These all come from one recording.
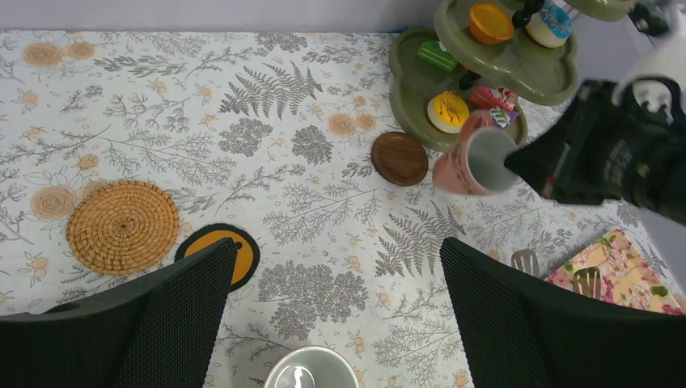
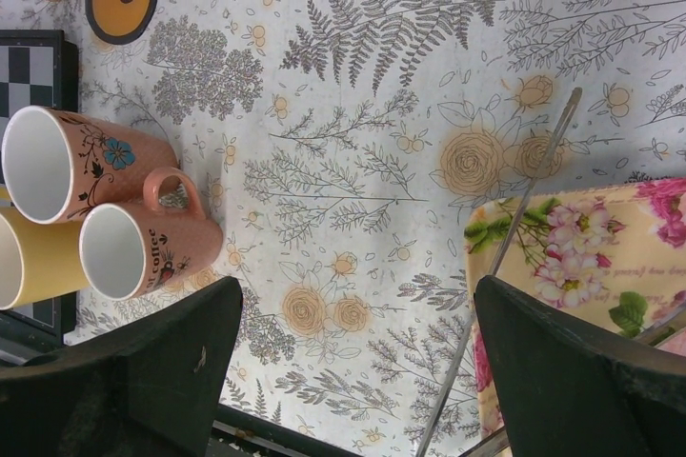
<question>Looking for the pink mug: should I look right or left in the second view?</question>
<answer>Left.</answer>
